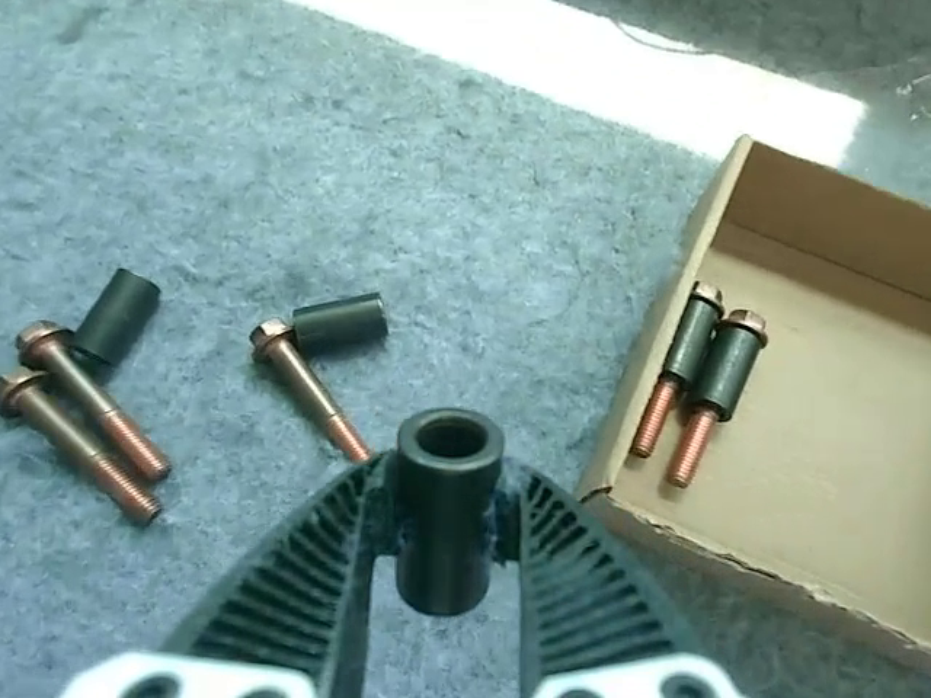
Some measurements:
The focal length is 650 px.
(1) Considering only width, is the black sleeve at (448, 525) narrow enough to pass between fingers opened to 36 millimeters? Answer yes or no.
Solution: yes
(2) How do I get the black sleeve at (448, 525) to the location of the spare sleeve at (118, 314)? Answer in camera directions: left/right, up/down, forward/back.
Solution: 130 millimeters left, 43 millimeters up, 133 millimeters forward
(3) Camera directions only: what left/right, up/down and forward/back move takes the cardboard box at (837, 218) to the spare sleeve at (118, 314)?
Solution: 280 millimeters left, 40 millimeters down, 21 millimeters back
